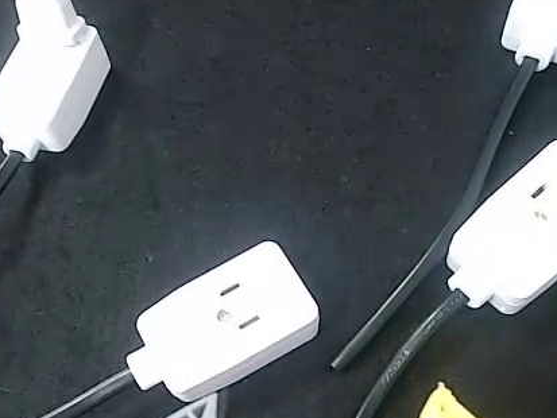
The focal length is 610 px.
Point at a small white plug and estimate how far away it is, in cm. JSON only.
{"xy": [248, 312], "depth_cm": 17.8}
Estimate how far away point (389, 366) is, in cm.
18.5
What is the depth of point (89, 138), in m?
0.23
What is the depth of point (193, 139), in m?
0.22
